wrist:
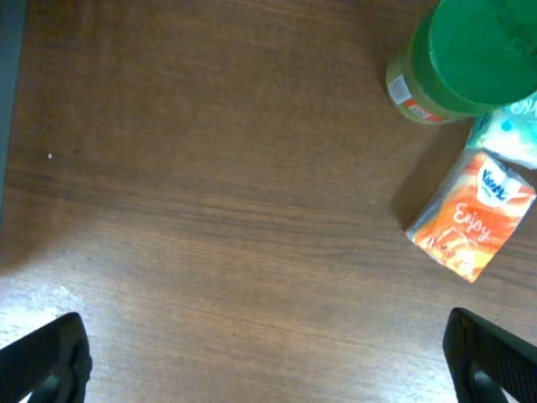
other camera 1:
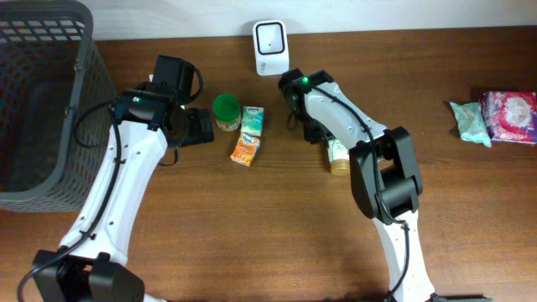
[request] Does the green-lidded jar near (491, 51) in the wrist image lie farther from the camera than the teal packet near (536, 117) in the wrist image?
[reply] No
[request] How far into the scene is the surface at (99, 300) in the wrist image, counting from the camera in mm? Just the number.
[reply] 294
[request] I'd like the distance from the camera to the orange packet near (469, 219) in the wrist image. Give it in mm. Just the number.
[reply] 241
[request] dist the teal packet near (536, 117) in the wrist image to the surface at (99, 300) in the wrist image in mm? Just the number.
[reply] 343
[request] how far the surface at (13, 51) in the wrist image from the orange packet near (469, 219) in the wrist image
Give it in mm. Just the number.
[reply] 345
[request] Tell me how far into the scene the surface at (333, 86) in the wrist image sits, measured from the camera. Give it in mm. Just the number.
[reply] 267
